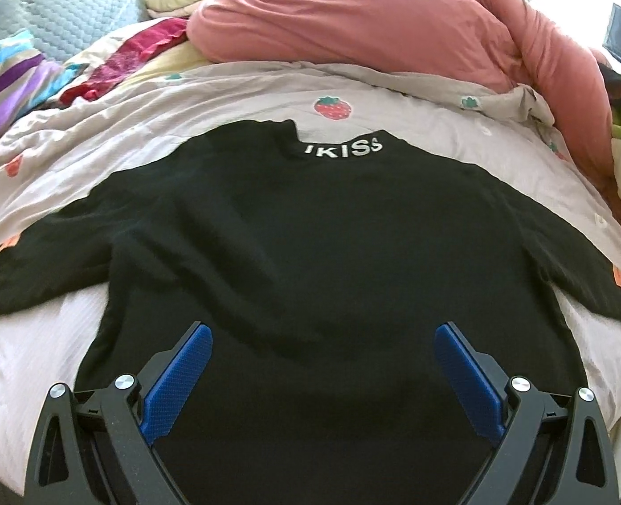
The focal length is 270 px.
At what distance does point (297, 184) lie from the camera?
0.26 metres

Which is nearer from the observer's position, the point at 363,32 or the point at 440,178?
the point at 440,178

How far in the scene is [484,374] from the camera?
6.9 centimetres

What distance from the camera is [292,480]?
0.368 ft

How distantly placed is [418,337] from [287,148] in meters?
0.23

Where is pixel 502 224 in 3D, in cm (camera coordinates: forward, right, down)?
(24.0, 20.4, -2.9)

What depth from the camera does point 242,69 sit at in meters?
0.43

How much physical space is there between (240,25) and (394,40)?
30.0 cm

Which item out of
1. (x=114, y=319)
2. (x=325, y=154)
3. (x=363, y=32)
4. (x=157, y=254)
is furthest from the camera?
(x=363, y=32)

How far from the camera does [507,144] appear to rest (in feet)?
1.21

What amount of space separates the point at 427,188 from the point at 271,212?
0.16 metres

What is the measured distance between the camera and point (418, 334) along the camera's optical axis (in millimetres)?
175

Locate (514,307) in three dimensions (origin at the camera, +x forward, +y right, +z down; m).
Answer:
(0.187, 0.177, 0.049)

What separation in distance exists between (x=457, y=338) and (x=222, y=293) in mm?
150

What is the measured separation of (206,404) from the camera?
0.440 ft

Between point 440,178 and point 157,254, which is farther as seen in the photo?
point 440,178

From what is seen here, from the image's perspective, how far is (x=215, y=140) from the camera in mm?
260

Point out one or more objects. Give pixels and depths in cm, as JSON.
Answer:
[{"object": "collar", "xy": [343, 149], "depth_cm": 29.7}, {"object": "salmon-pink quilt", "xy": [367, 20], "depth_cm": 34.5}, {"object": "pale lilac strawberry-print bedsheet", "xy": [242, 96], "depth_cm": 37.6}]
